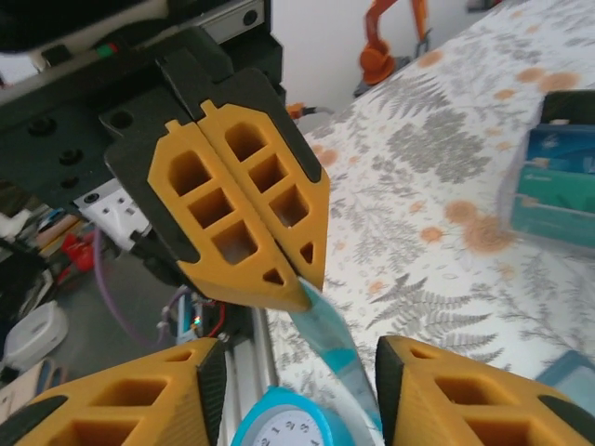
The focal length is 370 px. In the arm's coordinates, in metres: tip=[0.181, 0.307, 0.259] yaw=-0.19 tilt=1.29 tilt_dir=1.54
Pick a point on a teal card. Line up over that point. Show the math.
Teal card: at (327, 339)
Where the gripper would land: below the picture
Gap right in the picture ≈ -0.003 m
Gap up in the picture ≈ 0.016 m
Picture right, in the arm's axes = (cos(yaw), sin(yaw)) = (cos(-0.19), sin(-0.19)) = (0.982, -0.189)
Picture up, in the arm's axes = (-sin(yaw), cos(yaw)) = (0.189, 0.982)
Move = gap right · picture right + gap up · picture up = -0.003 · (0.982, -0.189) + 0.016 · (0.189, 0.982) = (0.000, 0.016) m
New position = tip + move = (0.181, 0.307) + (0.000, 0.016) = (0.181, 0.323) m
Length of the move = √(0.000² + 0.016²) = 0.016 m
Lined up already (within 0.02 m)? 0.016 < 0.02, so yes
